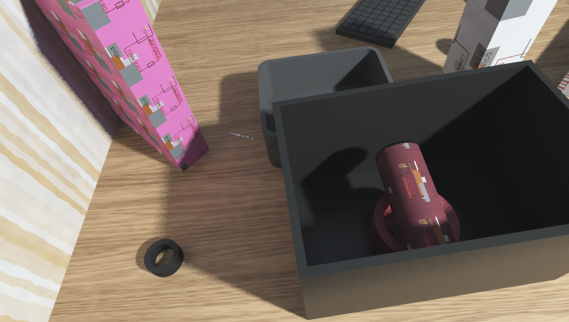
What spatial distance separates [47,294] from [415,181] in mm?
481

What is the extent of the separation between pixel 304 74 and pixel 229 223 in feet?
0.975

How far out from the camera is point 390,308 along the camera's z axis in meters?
0.387

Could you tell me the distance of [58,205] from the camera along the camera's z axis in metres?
0.455

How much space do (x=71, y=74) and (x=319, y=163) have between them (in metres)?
0.410

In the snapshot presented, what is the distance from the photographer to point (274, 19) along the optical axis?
78.3 cm

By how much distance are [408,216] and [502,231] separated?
0.582 feet

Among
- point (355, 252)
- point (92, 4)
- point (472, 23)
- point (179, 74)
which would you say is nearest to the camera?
point (92, 4)

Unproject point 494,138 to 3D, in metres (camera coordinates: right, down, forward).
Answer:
(0.287, -0.031, 0.444)

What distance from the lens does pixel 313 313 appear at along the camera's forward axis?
1.190ft

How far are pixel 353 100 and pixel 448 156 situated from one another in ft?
0.719

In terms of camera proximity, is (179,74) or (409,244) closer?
(409,244)

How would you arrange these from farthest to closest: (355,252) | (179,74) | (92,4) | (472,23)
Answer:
(179,74), (472,23), (355,252), (92,4)

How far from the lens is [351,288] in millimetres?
298

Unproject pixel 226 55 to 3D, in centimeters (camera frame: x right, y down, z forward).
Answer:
(-12.9, -23.4, 71.8)

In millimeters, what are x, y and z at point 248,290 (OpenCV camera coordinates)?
(-46, 167, 416)

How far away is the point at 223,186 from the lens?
514 millimetres

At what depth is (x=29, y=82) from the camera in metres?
0.425

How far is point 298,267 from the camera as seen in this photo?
257 millimetres

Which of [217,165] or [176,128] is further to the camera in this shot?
[217,165]

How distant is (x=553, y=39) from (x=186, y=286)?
80.5cm

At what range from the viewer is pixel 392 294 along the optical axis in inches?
13.26

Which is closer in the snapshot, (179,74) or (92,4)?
(92,4)
